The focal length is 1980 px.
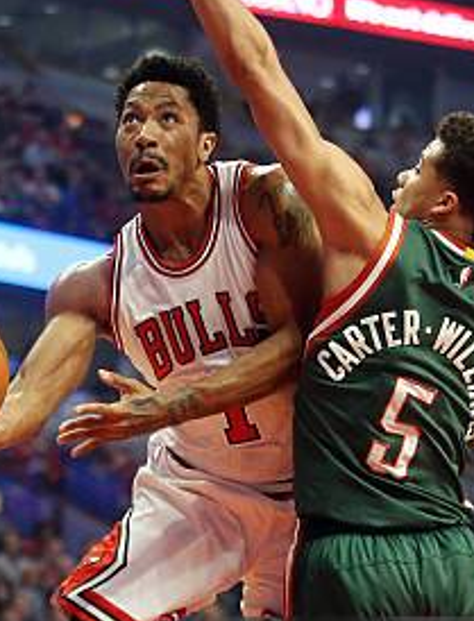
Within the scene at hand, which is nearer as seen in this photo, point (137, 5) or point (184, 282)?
point (184, 282)

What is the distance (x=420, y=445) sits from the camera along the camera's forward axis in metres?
4.69

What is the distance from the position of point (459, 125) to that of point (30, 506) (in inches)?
617

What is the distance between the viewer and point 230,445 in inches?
206

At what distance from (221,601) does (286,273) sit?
43.5 feet

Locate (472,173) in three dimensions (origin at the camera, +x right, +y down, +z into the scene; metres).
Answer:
(0.58, -0.34, 4.93)

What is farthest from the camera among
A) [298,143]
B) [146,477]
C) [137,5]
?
[137,5]

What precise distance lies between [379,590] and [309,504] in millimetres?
277

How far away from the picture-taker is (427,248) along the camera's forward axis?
4729 mm

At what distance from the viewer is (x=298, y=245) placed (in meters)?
5.01

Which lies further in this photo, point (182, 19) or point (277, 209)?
point (182, 19)

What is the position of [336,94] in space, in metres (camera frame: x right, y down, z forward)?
(1.48, -3.21, 29.67)

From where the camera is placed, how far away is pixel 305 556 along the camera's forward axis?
15.3ft

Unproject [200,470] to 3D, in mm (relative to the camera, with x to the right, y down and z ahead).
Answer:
(-98, 430, 5313)

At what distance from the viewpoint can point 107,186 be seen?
23782mm

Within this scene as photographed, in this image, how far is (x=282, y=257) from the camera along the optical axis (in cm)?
504

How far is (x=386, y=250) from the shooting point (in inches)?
183

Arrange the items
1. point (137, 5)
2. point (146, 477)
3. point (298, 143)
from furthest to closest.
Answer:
point (137, 5), point (146, 477), point (298, 143)

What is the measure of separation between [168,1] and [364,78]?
5.22 meters

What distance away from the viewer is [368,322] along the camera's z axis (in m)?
4.66

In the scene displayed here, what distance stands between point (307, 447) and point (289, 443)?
1.68 ft

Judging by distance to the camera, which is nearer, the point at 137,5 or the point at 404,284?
the point at 404,284

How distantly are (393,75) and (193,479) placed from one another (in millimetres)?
26290
